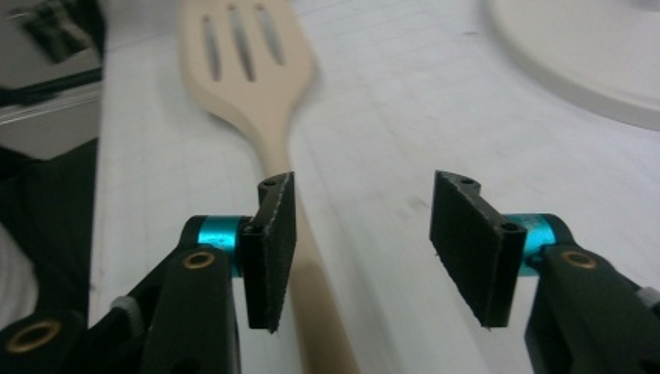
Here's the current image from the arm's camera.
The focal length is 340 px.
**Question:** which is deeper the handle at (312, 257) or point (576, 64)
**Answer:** point (576, 64)

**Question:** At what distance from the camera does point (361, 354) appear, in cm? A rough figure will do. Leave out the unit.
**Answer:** 13

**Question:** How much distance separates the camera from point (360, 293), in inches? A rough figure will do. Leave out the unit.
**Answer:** 6

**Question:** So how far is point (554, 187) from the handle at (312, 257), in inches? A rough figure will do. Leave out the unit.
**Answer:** 5

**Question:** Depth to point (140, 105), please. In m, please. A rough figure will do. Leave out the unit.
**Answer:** 0.22

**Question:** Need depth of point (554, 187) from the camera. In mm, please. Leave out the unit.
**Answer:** 157

